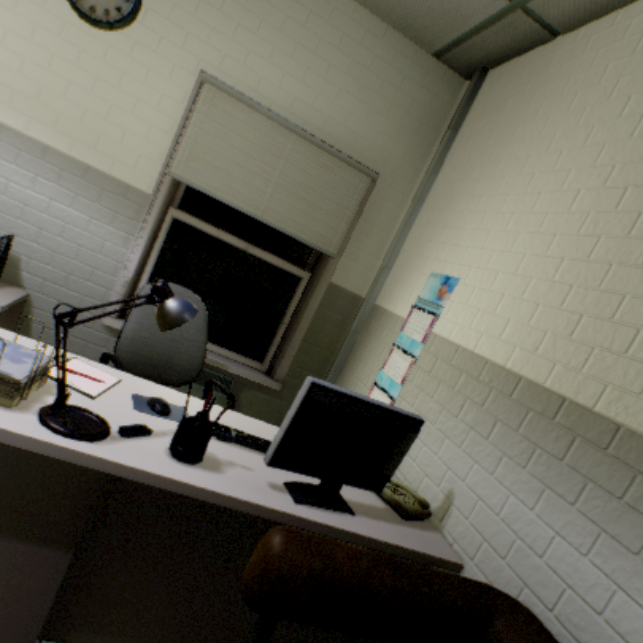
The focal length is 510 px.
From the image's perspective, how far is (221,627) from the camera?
1.75 metres

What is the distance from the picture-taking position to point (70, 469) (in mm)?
1472

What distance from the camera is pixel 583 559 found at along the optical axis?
57.1 inches

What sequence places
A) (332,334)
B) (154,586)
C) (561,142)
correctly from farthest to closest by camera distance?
1. (332,334)
2. (561,142)
3. (154,586)

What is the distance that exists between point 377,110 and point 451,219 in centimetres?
111

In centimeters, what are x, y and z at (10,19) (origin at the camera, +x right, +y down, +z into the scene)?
(-179, -171, 311)

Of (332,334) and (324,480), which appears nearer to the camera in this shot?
(324,480)

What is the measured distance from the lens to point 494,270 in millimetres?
2500

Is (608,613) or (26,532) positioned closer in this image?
(608,613)

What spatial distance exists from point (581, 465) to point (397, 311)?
1.78 metres

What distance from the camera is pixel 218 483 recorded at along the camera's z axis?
1.59 m

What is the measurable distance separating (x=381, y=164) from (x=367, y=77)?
0.57 meters

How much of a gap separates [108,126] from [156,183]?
42 centimetres

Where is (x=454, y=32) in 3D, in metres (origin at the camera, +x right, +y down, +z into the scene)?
(0.82, -1.75, 3.31)

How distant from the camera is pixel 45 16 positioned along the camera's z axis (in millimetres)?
3147

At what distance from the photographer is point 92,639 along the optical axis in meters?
1.63

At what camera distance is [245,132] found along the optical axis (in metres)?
3.48

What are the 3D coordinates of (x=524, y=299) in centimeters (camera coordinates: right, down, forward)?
(88, -9, 221)

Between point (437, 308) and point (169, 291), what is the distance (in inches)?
62.9

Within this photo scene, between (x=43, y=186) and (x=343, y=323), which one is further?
(x=343, y=323)

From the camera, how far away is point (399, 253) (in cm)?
363

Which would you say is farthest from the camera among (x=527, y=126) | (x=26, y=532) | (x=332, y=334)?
(x=332, y=334)

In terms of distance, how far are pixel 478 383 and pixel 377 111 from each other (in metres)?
2.30
